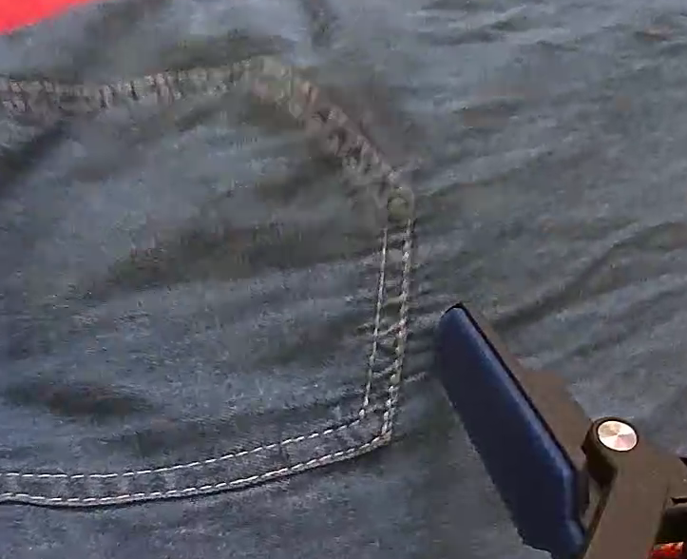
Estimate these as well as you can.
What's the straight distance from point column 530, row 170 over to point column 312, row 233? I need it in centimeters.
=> 6.2
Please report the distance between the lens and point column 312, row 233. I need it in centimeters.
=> 13.3
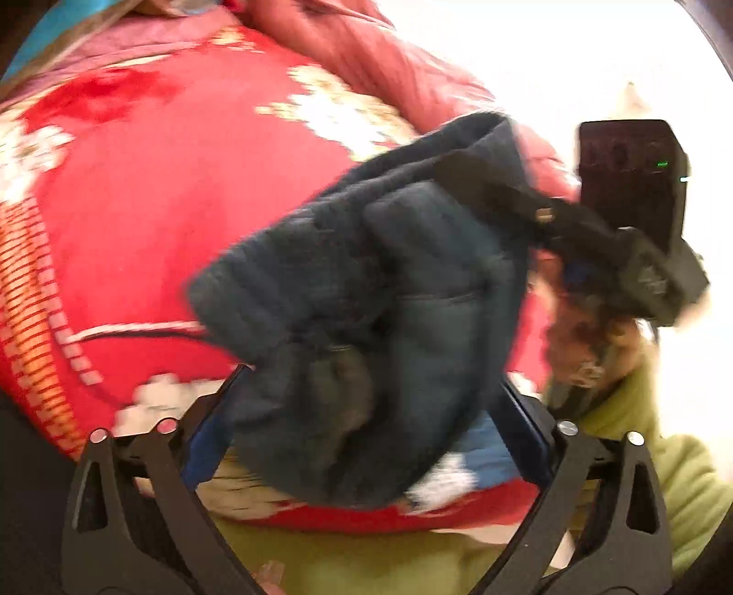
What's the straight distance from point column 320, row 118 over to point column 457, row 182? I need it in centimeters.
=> 34.7
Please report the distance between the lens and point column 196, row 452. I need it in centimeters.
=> 6.4
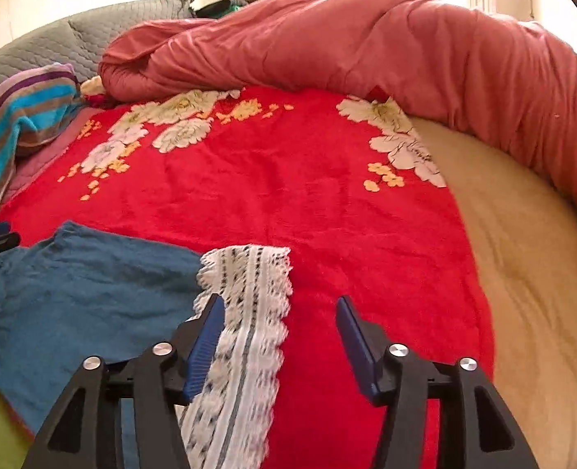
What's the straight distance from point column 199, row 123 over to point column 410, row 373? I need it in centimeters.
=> 45.3
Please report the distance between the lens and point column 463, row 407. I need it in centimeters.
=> 4.4
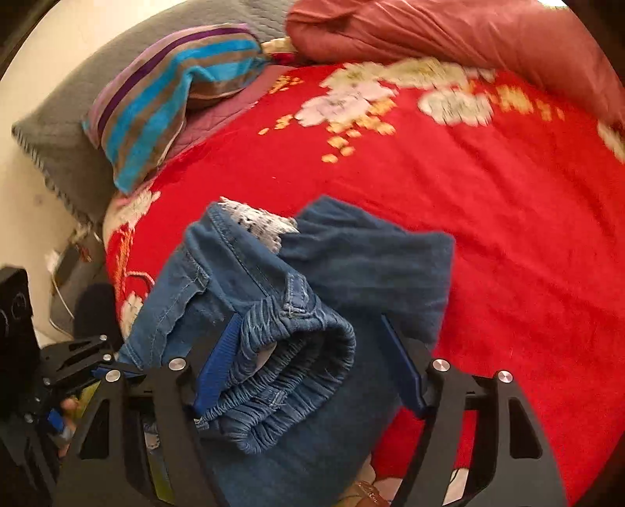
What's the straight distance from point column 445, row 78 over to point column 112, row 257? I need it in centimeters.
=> 67.6
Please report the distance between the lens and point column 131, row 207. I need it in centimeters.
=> 43.3
